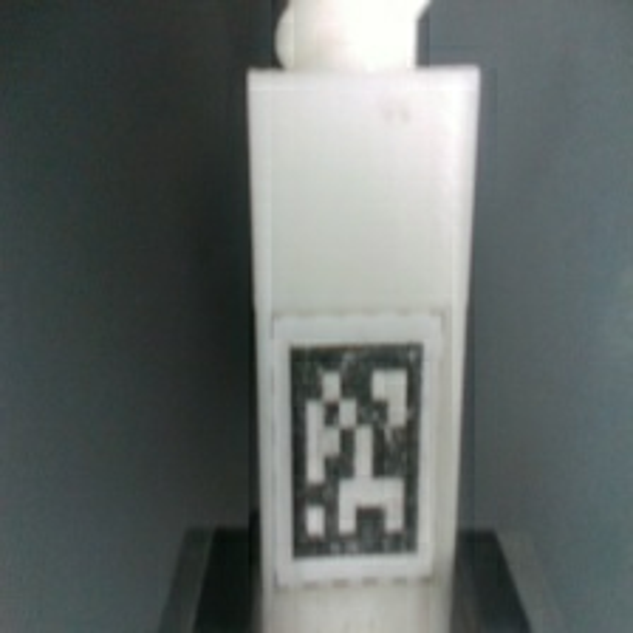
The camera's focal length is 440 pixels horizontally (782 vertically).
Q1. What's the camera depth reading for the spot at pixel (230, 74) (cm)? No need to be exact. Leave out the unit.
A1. 8

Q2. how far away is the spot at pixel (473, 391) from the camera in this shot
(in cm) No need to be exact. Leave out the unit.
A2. 10

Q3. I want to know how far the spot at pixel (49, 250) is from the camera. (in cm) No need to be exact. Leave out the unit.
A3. 9

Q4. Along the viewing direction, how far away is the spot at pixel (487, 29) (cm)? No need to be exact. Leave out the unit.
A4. 9

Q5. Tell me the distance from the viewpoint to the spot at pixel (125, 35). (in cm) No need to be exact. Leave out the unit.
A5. 8

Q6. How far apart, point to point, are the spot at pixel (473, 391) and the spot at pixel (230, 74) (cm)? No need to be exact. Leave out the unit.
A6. 6

